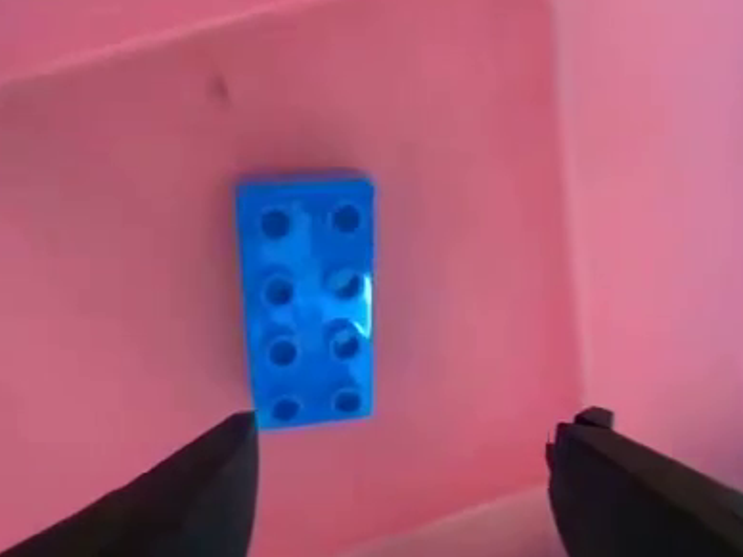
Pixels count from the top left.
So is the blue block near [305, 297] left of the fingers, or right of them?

To line up with the blue block near [305, 297], the gripper must shift left.

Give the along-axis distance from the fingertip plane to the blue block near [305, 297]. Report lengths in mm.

To be level with the blue block near [305, 297], the gripper must still advance 55 mm.

